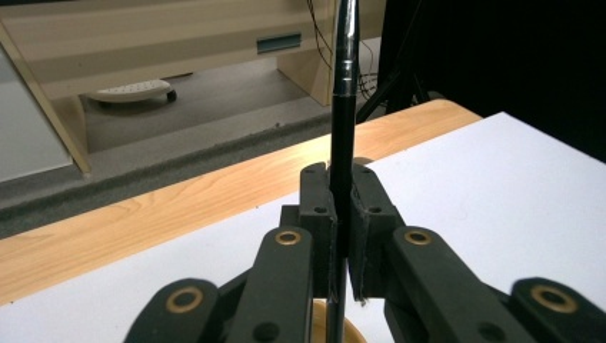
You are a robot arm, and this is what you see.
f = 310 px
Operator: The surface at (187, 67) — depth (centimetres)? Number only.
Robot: 124.3
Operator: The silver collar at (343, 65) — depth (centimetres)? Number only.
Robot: 8.3
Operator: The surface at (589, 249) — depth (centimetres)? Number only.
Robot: 27.8
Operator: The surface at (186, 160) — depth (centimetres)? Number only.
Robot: 133.5
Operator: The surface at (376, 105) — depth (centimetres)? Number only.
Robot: 143.3
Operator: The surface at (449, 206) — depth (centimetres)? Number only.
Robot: 31.6
